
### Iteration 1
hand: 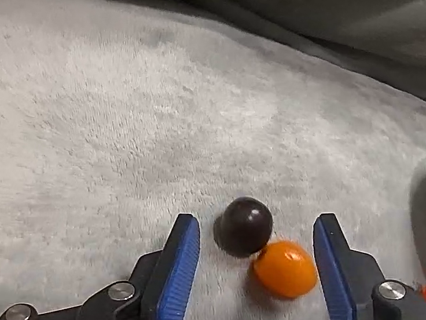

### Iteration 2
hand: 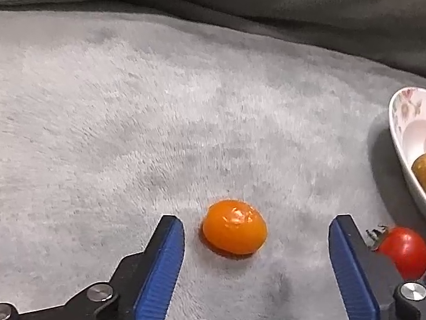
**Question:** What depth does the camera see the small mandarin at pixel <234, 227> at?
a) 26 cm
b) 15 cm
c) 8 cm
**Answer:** b

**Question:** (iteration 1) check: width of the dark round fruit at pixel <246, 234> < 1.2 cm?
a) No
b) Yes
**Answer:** a

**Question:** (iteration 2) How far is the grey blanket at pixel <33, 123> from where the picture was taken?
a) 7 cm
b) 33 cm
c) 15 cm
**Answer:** c

